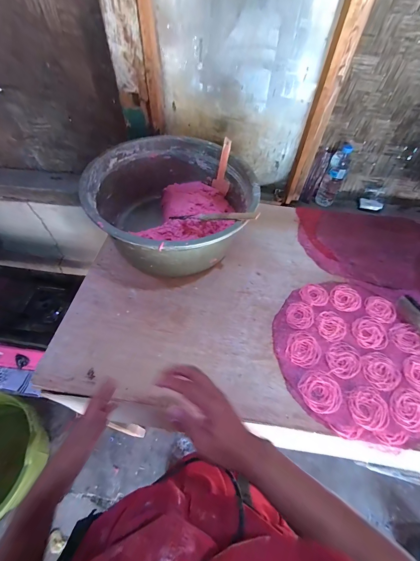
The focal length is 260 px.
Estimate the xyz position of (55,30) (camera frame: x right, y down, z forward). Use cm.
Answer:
(-42.5, -68.5, 71.6)

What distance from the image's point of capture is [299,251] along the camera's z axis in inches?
29.65

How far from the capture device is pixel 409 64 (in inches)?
27.56

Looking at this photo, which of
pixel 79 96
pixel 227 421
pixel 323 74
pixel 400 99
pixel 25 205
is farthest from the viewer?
pixel 25 205

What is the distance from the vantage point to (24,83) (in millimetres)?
838

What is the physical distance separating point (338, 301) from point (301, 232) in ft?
0.820

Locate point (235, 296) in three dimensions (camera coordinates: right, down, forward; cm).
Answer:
(6.5, 4.0, 66.1)

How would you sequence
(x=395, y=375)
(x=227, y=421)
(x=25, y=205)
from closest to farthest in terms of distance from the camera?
(x=227, y=421)
(x=395, y=375)
(x=25, y=205)

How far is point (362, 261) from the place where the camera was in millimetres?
747

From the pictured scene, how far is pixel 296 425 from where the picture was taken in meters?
0.505

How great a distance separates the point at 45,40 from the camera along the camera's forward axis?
2.451 ft

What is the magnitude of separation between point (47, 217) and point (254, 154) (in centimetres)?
94.4

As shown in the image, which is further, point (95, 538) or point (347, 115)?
point (347, 115)

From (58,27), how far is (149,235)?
63.3cm

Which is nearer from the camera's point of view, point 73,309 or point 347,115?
point 73,309

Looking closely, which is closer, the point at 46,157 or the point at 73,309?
the point at 73,309

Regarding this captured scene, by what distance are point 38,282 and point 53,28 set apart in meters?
0.834

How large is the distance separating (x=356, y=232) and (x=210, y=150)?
52.4cm

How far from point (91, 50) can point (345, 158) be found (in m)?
0.854

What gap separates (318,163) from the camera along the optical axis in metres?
0.935

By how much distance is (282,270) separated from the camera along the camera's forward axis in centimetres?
71.6

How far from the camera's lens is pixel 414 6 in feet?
2.009

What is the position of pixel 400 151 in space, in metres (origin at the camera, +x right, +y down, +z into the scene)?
(0.647, -0.437, 0.887)
